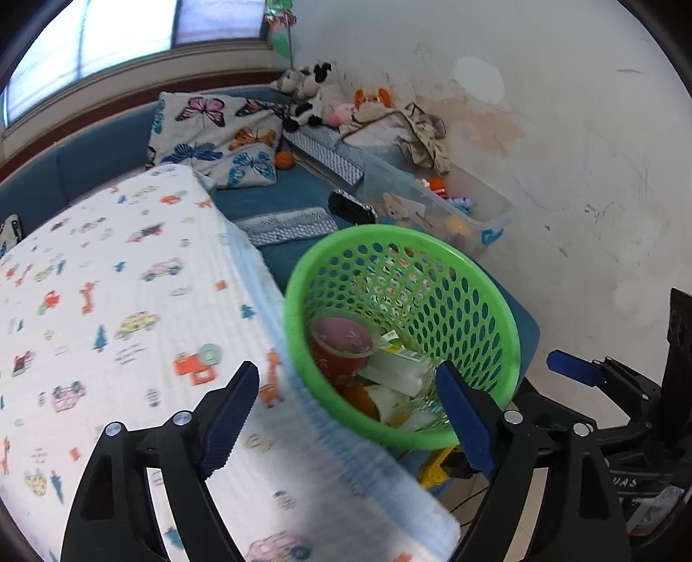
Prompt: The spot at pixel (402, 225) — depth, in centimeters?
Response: It's roughly 72.8cm from the lens.

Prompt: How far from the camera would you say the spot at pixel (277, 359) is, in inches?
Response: Depth: 8.1in.

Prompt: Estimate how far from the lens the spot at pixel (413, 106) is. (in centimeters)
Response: Estimated at 75.1cm.

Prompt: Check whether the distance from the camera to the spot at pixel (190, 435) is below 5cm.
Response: nope

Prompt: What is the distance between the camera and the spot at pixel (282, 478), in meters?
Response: Roughly 0.148m.

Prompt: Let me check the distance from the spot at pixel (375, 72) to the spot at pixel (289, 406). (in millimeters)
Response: About 1206mm apart.

